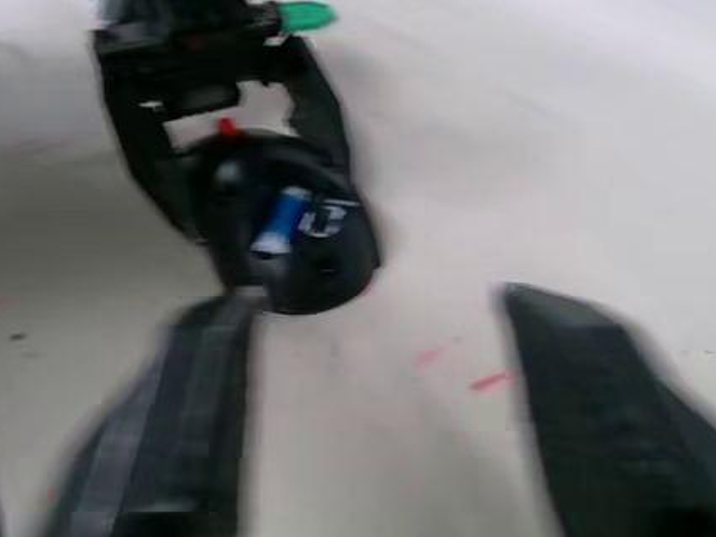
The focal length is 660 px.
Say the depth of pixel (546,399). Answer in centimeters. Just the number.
8.4

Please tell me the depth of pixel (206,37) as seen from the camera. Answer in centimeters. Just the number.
25.2

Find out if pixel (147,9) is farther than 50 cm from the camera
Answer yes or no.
no

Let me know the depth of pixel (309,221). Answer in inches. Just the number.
8.6

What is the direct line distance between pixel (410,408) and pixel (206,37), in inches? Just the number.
6.3

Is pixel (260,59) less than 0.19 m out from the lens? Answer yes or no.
no

